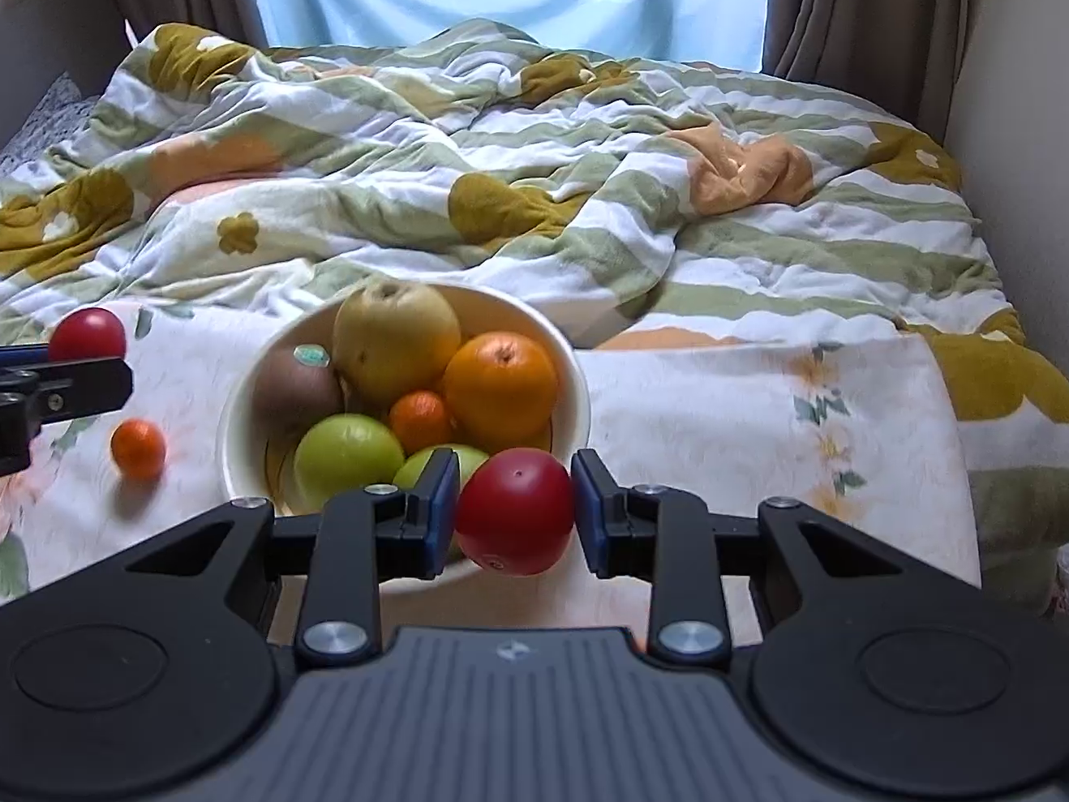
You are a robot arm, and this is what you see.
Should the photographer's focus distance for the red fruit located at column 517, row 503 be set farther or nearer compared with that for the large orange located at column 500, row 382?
nearer
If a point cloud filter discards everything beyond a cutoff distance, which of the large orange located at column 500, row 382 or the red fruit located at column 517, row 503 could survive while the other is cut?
the red fruit
